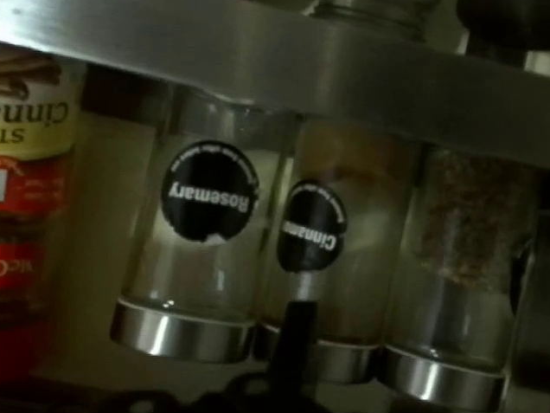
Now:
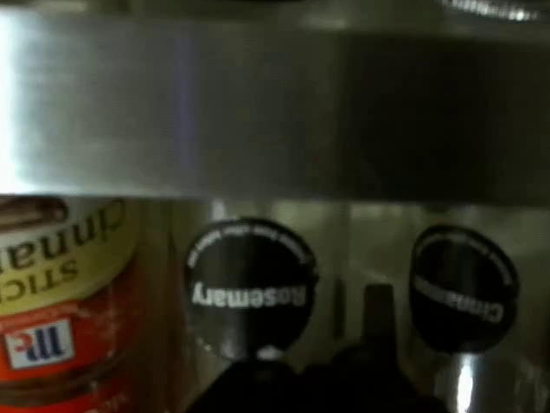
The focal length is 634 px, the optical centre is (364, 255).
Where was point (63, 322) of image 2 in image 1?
[3, 172]
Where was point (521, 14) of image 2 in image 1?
hidden
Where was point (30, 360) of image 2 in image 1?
out of view
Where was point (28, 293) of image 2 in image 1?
out of view
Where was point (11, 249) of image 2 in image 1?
out of view
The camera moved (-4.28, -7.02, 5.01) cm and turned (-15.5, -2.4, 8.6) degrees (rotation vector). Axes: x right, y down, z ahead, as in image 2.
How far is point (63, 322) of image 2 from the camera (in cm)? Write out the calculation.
Same point in image 1: (3, 172)
Lens distortion: small
Without the rotation = (3, 172) rotated by (15.5, 2.4, -8.6) degrees = (-6, 49)
Disparity in y = 49 - 322 = -273 px
Pixels from centre = 49 - 255 = -206 px
Depth = (focal length * move down - pixels from centre * move ahead) / disparity = (634 * (-7.02) - (-206) * 5.01) / (-273) = (-4450.68 - (-1032.06)) / (-273) = -3418.62 / (-273) = 12.5 cm
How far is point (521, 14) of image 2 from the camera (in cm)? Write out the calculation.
Same point in image 1: hidden, so can't triangulate
Depth ≈ 13.8 cm
